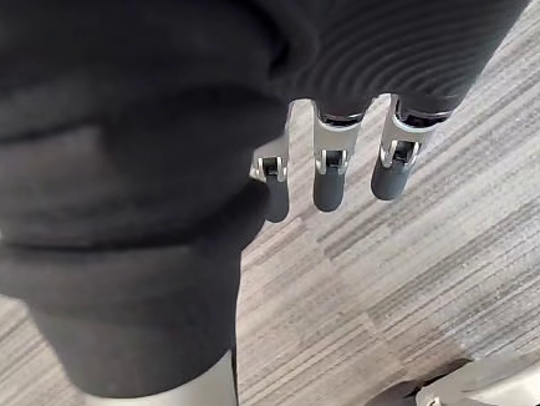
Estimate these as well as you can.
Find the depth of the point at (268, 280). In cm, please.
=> 57.1
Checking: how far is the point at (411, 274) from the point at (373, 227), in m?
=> 0.084
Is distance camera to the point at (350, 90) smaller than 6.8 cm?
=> no
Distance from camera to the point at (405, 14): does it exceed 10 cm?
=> no
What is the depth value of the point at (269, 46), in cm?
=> 6.2
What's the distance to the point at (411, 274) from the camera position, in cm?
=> 50.9
